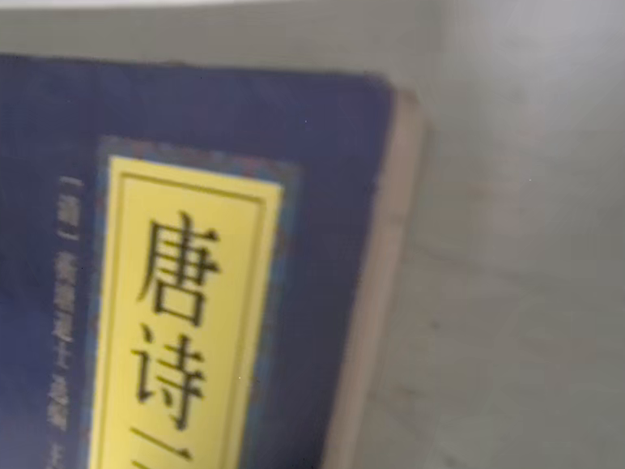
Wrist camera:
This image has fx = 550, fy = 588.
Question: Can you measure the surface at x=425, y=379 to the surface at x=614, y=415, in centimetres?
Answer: Around 2.6 centimetres.

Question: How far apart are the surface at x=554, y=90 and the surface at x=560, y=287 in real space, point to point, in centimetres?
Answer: The distance is about 2.5 centimetres.

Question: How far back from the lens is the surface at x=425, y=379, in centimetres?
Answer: 9.1 centimetres from the camera.

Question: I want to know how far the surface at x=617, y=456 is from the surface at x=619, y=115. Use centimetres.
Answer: Roughly 4.5 centimetres in a straight line.

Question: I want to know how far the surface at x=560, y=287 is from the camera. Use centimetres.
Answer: 8.6 centimetres, roughly.

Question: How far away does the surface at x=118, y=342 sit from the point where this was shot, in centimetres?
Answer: That's 8.8 centimetres.

